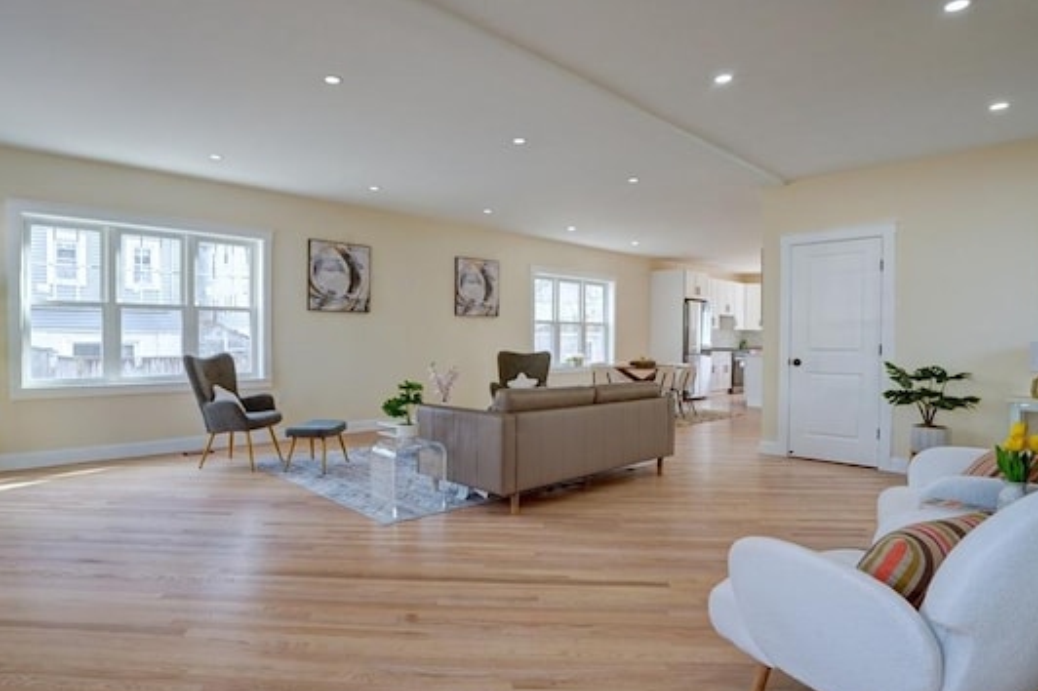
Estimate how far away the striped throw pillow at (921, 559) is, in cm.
144.7
